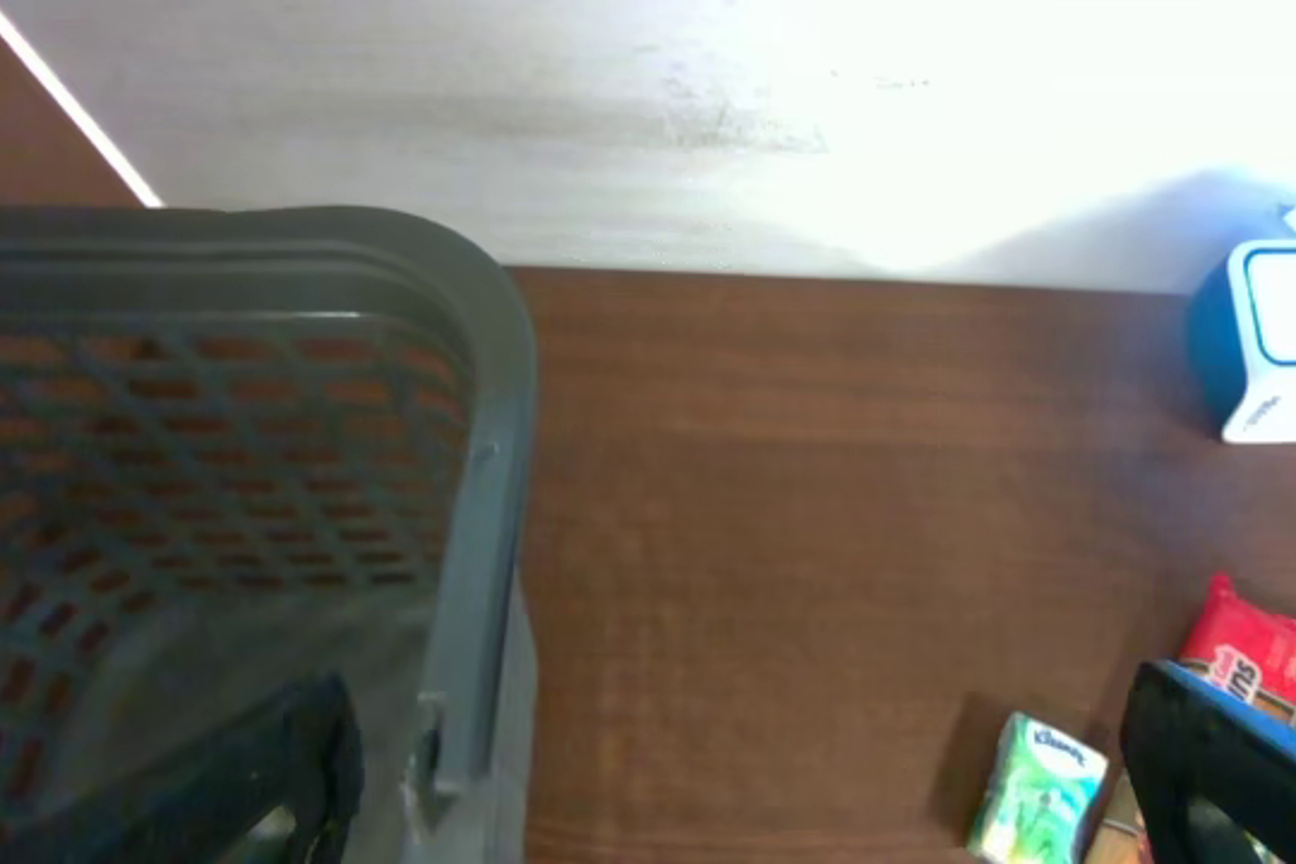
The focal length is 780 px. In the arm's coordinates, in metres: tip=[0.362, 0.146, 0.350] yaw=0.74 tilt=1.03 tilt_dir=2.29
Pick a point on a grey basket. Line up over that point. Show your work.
Grey basket: pixel (255, 370)
Spot straight below the gripper: below the picture
Error right in the picture ≈ -0.171 m
Error up in the picture ≈ 0.145 m
Picture right, in the arm's axes = (cos(yaw), sin(yaw)) = (cos(0.74), sin(0.74)) = (0.738, 0.674)
Picture up, in the arm's axes = (-sin(yaw), cos(yaw)) = (-0.674, 0.738)
Move = error right × picture right + error up × picture up = -0.171 × (0.738, 0.674) + 0.145 × (-0.674, 0.738) = (-0.224, -0.008) m
Target = tip + move = (0.362, 0.146) + (-0.224, -0.008) = (0.138, 0.138) m
Distance to move = √((-0.224)² + (-0.008)²) = 0.224 m
Lined up to begin with (within 0.02 m)? 0.224 ≥ 0.02, so no
